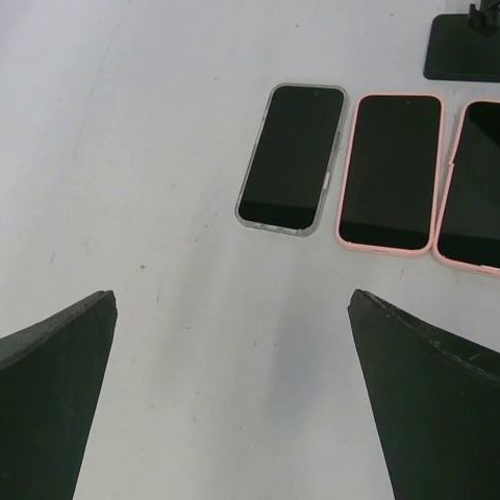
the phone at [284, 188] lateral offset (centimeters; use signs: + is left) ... -4.6
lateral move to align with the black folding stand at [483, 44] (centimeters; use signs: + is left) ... -22.6
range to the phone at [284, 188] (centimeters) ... 36.4
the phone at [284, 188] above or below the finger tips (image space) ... above
